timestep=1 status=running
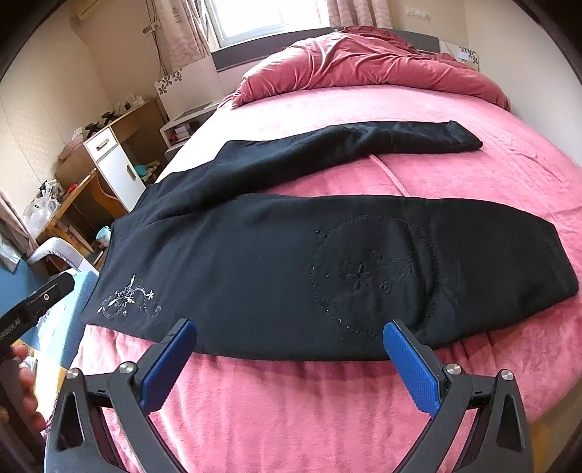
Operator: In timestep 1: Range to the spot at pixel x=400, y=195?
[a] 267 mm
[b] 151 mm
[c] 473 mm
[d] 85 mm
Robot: a
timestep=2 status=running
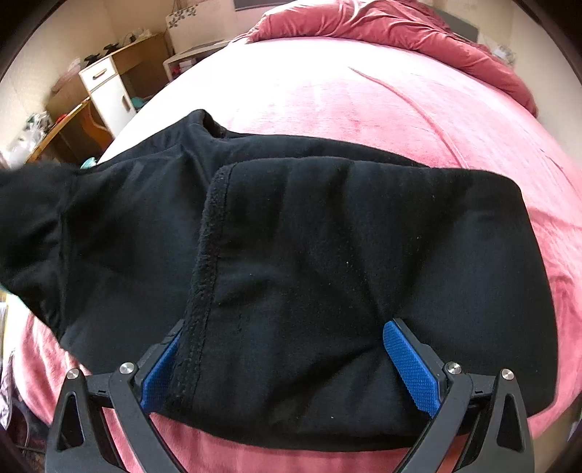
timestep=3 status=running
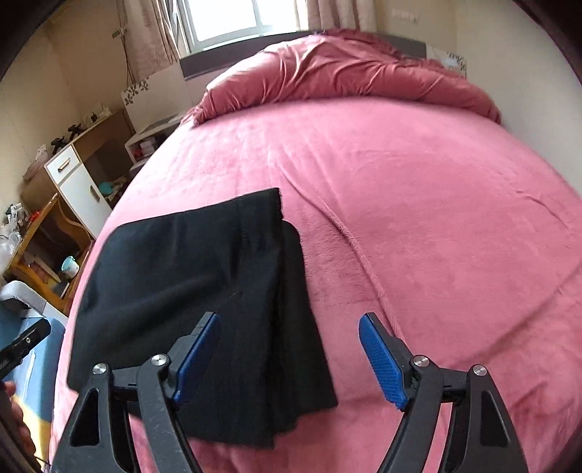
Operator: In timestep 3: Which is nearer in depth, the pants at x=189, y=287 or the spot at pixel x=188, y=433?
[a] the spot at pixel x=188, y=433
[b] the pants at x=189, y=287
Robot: a
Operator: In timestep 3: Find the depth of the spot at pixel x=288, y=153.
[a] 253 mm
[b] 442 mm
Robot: b
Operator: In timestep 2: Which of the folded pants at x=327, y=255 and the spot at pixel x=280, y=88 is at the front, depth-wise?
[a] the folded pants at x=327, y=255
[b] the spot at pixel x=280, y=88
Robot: a
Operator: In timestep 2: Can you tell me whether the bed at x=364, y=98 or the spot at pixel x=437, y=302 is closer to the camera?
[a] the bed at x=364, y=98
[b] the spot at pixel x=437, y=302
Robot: b
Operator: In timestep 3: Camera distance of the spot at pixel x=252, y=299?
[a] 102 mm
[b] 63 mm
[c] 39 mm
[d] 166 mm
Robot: d
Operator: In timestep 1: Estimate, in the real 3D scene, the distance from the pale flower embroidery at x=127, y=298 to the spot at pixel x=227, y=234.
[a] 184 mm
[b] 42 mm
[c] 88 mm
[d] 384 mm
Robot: a
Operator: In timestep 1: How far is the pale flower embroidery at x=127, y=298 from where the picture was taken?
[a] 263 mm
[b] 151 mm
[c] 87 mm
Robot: a
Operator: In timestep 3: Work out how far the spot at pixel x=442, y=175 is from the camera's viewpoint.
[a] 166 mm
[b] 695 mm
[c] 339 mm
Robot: c
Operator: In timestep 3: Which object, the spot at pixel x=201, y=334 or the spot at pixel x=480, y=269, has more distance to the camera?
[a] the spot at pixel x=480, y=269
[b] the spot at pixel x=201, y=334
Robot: a
